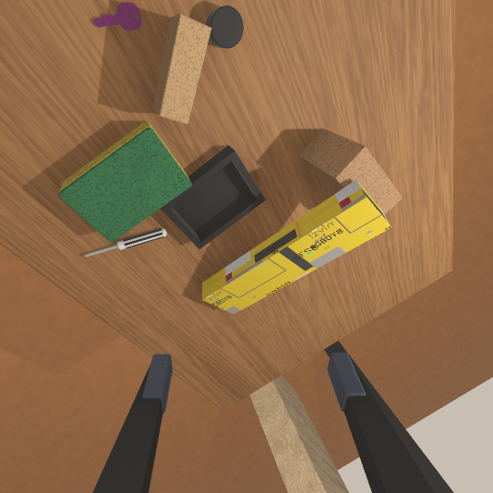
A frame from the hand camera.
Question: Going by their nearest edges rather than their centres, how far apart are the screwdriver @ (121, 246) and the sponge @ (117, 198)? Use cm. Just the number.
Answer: 1.8

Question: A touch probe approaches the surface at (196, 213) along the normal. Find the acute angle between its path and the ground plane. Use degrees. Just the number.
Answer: 90

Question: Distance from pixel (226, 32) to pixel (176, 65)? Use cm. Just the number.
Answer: 6.8

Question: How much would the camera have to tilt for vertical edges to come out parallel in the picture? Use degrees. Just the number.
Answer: 51

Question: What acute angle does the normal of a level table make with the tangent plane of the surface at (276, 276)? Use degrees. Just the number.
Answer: 70

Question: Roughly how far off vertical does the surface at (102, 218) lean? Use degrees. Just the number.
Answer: 90

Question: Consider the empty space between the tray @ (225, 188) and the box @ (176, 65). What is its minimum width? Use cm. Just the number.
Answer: 6.1

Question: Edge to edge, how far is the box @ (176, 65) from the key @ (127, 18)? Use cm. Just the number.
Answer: 2.3

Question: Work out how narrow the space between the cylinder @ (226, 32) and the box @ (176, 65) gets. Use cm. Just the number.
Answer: 0.8

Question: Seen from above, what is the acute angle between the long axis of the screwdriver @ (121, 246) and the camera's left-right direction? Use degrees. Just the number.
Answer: 8

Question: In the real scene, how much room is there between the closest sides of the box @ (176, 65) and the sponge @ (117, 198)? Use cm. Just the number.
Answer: 1.6

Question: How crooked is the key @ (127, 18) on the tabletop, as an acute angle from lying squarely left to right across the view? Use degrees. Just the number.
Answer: 6

